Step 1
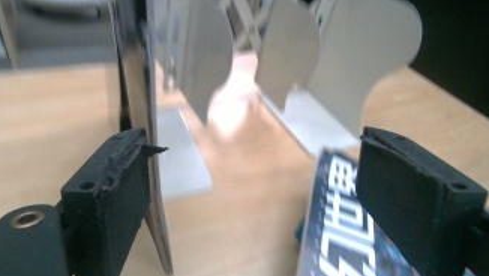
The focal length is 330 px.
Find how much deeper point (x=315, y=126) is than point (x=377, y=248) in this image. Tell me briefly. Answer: I'd say 194 mm.
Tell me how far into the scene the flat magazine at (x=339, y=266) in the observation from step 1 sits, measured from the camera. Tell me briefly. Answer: It's roughly 235 mm from the lens.
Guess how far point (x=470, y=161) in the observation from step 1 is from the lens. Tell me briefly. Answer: That's 472 mm.
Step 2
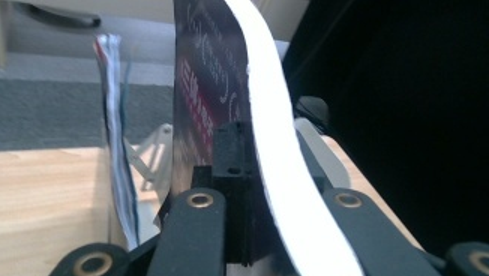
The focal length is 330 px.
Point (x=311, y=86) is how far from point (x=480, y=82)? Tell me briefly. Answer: I get 794 mm.
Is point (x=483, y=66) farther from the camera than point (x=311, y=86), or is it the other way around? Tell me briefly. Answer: point (x=311, y=86)
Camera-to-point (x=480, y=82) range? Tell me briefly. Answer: It's 1169 mm away.
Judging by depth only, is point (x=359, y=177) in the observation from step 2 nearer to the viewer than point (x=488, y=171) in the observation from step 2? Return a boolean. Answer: true
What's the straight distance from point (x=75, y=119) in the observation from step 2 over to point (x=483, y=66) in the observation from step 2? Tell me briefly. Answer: I get 1576 mm.
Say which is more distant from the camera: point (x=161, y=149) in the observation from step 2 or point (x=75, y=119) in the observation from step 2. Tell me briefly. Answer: Point (x=75, y=119) in the observation from step 2 is the more distant one.
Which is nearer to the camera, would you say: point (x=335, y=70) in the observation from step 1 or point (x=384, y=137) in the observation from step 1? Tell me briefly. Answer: Point (x=384, y=137) in the observation from step 1 is the nearer one.
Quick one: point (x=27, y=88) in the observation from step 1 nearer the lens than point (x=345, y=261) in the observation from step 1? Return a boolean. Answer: false
